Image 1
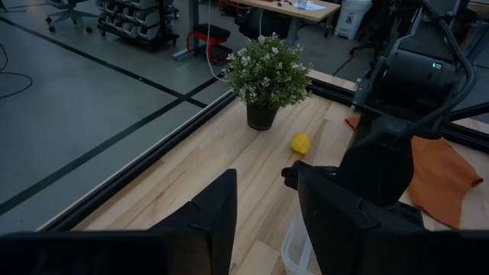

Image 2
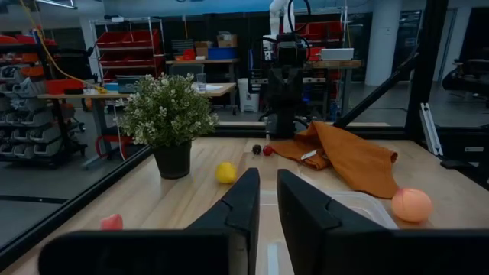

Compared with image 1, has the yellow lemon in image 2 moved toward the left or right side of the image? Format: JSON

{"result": "left"}

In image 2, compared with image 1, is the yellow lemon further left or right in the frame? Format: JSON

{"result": "left"}

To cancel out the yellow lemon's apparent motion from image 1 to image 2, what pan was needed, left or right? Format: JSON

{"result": "left"}

